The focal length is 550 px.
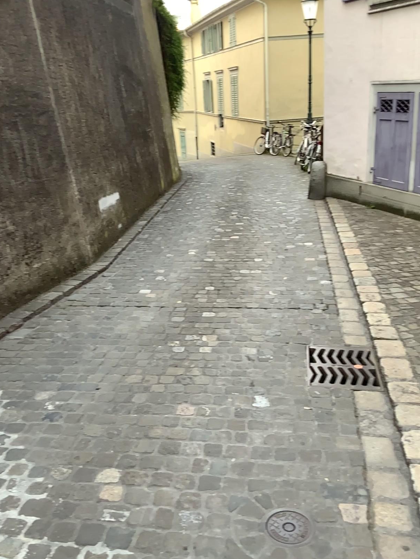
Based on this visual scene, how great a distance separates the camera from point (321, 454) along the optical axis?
2.36 m

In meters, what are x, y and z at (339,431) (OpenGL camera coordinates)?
(0.59, -0.69, -2.52)

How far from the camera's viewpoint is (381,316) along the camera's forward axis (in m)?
3.74

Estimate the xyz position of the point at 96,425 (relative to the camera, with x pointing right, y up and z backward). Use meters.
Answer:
(-0.53, -0.69, -2.61)

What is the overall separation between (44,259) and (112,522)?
293 centimetres

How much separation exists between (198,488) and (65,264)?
3.09 meters

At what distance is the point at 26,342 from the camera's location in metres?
3.60

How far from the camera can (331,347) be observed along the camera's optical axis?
3360 mm

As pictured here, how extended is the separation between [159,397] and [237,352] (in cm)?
67

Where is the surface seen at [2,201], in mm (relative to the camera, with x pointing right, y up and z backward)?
(-1514, 568, -4044)

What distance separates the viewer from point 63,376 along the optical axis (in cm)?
312

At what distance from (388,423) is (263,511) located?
2.73ft

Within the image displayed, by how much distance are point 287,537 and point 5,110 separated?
11.7 feet

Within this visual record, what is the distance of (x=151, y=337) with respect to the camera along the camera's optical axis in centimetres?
361

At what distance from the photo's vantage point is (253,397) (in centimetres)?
284

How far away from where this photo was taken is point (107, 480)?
87.7 inches

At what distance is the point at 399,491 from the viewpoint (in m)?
2.12
